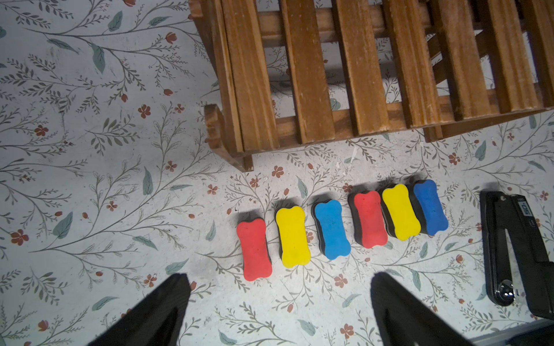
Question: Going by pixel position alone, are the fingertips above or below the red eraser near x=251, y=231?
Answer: Below.

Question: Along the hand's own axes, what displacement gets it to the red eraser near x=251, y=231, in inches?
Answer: 1.3 in left, then 3.3 in down, then 4.9 in forward.

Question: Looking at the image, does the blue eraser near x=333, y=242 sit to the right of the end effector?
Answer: Yes.

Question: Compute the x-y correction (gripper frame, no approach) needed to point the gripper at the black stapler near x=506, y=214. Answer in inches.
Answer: 12.9 in right, then 3.4 in down.

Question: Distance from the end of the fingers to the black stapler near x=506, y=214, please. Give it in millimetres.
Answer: 374 mm.

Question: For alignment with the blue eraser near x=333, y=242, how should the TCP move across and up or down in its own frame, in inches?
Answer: 2.9 in right, then 4.0 in down.

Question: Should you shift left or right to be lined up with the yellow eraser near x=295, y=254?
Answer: Right.

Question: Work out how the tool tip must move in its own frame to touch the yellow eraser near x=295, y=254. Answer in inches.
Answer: 0.9 in right, then 4.3 in down, then 4.5 in forward.

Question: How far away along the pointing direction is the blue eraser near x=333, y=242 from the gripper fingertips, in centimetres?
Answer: 12.6 cm.

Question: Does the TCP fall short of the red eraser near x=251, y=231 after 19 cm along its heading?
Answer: No.

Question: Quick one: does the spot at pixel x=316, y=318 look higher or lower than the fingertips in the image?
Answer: Lower.

